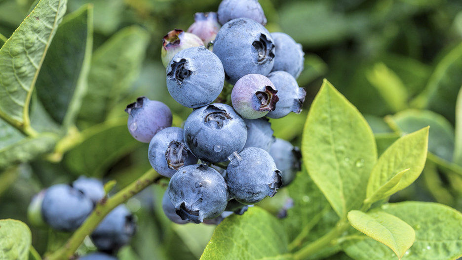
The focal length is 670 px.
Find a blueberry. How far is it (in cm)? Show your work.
Position in the image: (244, 49)
Edge pixels: (222, 25), (267, 73)
Apparent span = √((267 − 222)² + (73 − 25)²) = 66 px
Physical span ≈ 1.6 cm
Depth = focal length × physical span ÷ apparent span = 670 × 1.6 ÷ 66 = 16.2 cm
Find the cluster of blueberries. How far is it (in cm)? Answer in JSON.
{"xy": [216, 127], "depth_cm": 15.3}
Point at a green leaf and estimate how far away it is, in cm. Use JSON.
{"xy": [429, 238], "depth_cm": 17.6}
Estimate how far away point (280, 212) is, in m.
0.20
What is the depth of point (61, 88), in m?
0.22
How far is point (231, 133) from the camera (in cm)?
15.4
